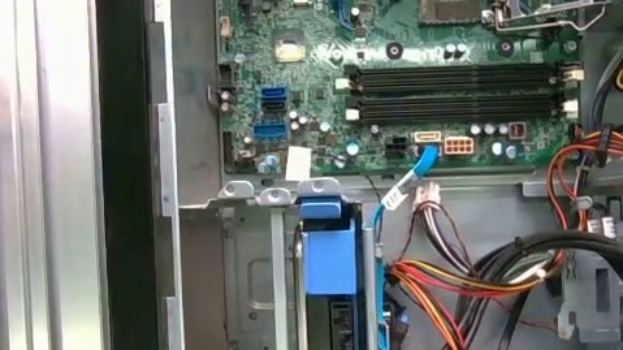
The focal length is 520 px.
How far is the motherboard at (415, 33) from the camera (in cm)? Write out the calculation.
Physical size ≈ 24.7 cm
Edges: (219, 33), (579, 33)
Apparent size = 579 - 219 = 360 px
Distance from the camera = focal length × physical size / apparent size = 520 × 24.7 / 360 = 35.7 cm
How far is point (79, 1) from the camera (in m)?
0.379
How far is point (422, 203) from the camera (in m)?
0.346
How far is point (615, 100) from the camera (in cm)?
36.0
